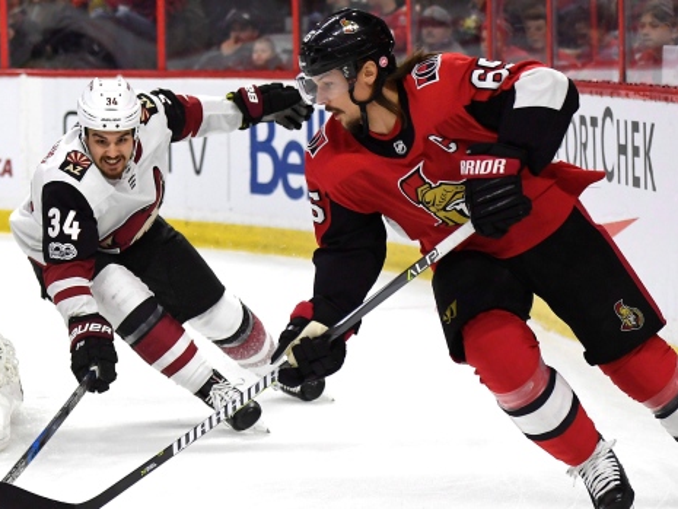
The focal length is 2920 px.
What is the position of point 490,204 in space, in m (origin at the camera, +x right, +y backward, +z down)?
(0.28, -5.37, -0.09)

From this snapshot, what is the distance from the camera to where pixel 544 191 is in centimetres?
577

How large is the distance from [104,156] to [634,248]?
2317 mm

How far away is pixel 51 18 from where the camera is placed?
1629 cm

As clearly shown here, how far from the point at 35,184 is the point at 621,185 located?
2.47 meters

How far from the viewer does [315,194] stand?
5.79 meters

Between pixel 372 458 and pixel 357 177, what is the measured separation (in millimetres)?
1579

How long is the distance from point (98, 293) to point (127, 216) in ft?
0.80

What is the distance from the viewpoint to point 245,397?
6.03 m

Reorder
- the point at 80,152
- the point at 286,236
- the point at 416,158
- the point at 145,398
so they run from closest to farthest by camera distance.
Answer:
the point at 416,158, the point at 80,152, the point at 145,398, the point at 286,236

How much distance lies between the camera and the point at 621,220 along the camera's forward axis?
359 inches

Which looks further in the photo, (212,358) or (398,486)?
(212,358)

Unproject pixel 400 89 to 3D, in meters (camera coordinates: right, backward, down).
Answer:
(0.12, -5.59, -0.32)

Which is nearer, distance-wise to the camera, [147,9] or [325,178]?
[325,178]

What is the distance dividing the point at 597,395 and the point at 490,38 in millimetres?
4406

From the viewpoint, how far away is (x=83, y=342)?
22.0 feet

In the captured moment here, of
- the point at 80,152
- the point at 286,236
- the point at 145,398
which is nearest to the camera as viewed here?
the point at 80,152

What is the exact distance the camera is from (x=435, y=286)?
19.3 feet

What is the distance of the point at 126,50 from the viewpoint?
15.8 meters

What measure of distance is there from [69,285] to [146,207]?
0.70 metres

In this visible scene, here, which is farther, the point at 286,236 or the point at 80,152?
the point at 286,236

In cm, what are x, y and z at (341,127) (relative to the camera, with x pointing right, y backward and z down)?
(1, -575, -25)

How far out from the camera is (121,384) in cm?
904
